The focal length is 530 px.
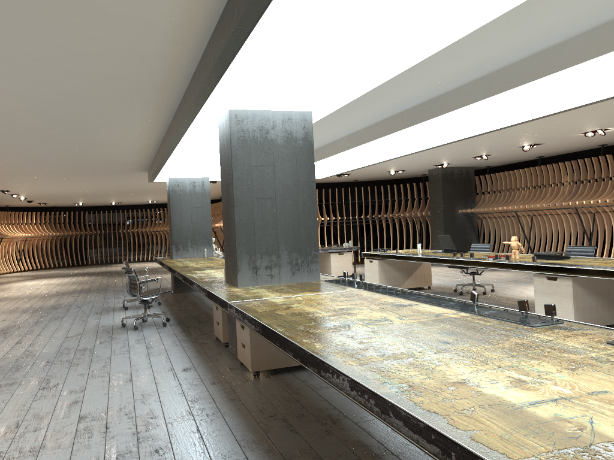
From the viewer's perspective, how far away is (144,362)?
5506 mm

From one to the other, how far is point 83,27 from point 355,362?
2.99m

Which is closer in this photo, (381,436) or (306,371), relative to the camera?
(381,436)

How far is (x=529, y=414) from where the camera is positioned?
155cm

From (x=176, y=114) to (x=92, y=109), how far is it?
3.08 ft

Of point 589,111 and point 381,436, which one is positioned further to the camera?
point 589,111

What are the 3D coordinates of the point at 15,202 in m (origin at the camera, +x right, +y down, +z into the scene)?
(-11.15, -0.69, 20.36)

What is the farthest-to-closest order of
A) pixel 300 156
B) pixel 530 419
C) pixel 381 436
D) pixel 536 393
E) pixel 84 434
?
pixel 300 156 > pixel 84 434 > pixel 381 436 > pixel 536 393 > pixel 530 419

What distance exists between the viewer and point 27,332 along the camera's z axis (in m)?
7.64

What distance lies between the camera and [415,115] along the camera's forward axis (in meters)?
6.70

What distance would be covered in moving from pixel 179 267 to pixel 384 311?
5983mm

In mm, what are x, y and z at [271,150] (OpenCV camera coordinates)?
(-367, -729, 5462)

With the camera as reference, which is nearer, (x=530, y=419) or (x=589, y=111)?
(x=530, y=419)

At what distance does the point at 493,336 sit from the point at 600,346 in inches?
18.2

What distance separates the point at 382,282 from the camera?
981cm

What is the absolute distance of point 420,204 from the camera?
75.1 feet

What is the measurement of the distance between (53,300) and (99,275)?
677cm

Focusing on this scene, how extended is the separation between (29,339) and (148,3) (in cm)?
544

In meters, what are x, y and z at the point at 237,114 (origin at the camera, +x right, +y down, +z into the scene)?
(-0.70, -1.07, 5.35)

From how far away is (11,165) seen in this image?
33.7 feet

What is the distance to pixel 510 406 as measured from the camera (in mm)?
1622

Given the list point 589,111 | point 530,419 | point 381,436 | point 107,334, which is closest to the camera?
point 530,419

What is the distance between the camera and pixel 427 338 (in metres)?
2.62
